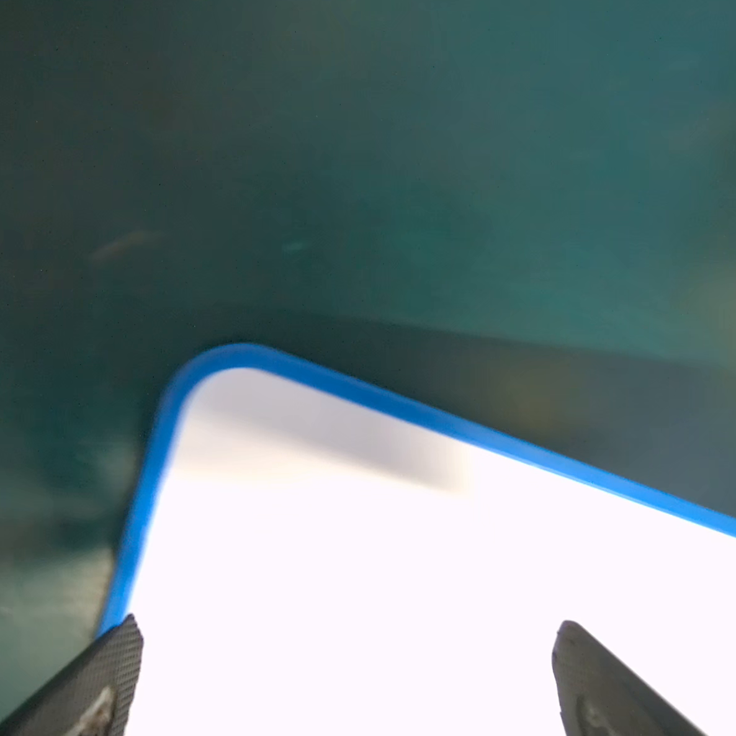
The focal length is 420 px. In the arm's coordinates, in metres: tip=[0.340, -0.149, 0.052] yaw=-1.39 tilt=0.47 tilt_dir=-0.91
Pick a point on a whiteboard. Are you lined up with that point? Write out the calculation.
Whiteboard: at (365, 553)
Spot straight below the gripper: (296, 536)
Offset right in the picture ≈ 0.023 m
Offset up in the picture ≈ -0.010 m
Picture right, in the arm's axes = (cos(yaw), sin(yaw)) = (cos(-1.39), sin(-1.39)) = (0.180, -0.984)
Picture up, in the arm's axes = (-sin(yaw), cos(yaw)) = (0.984, 0.180)
Move = offset right * picture right + offset up * picture up = 0.023 * (0.180, -0.984) + (-0.010) * (0.984, 0.180) = (-0.006, -0.024) m
New position = tip + move = (0.340, -0.149) + (-0.006, -0.024) = (0.334, -0.173) m
Length of the move = sqrt((-0.006)^2 + (-0.024)^2) = 0.025 m
Lined up (within 0.02 m)? 0.025 >= 0.02, so no
